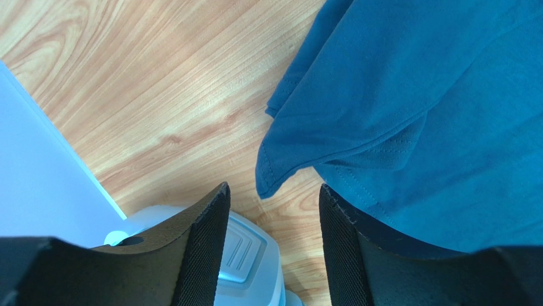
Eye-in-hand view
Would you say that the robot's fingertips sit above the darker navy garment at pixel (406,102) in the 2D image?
no
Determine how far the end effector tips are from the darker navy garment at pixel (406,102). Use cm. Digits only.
8.3
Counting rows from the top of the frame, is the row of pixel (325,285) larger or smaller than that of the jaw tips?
larger
